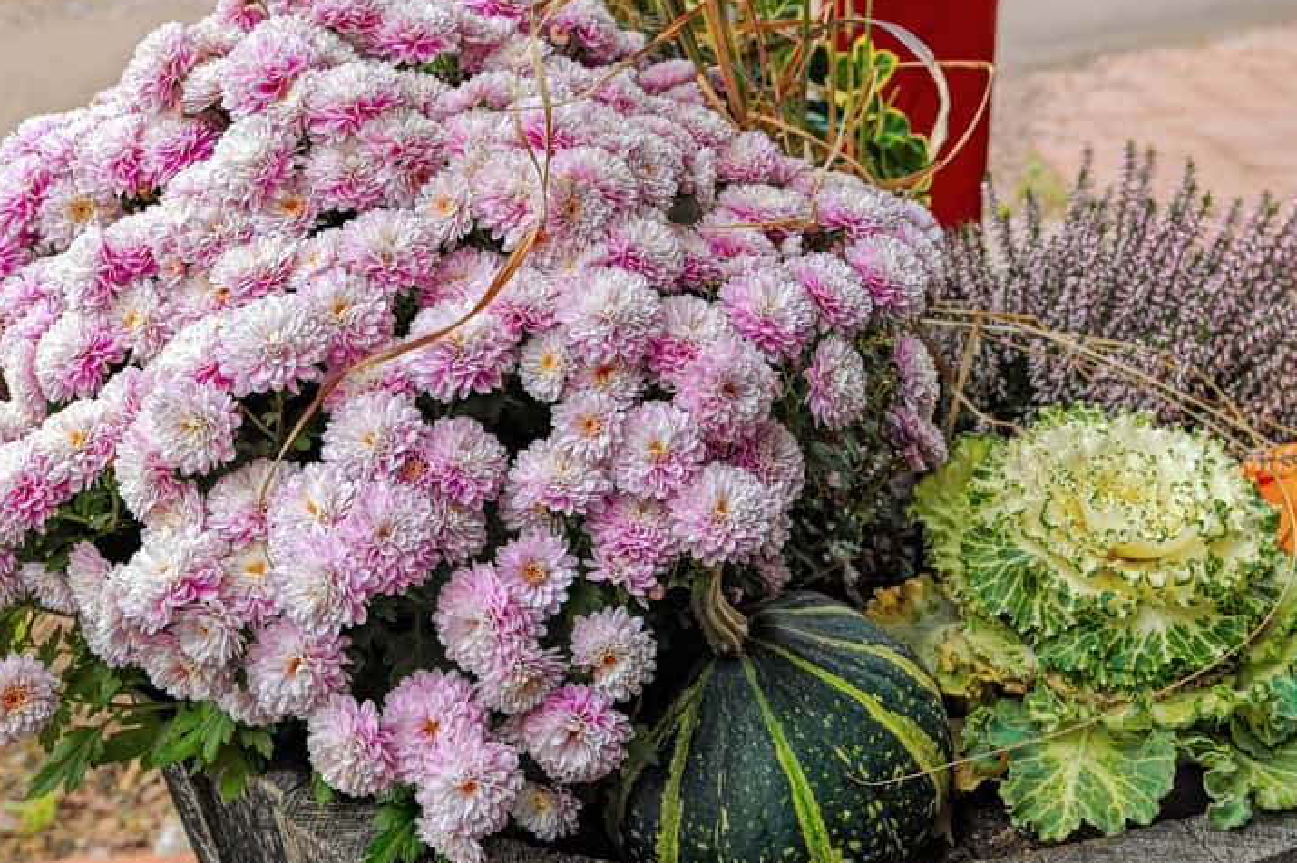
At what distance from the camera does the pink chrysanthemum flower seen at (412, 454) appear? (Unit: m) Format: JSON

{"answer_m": 0.957}

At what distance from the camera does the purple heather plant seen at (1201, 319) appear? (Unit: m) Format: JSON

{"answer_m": 1.236}

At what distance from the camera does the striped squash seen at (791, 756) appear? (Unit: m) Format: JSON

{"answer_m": 0.998}

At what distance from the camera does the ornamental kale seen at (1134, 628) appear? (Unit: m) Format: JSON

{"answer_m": 1.048}

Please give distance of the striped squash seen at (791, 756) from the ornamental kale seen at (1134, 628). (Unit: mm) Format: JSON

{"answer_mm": 167}

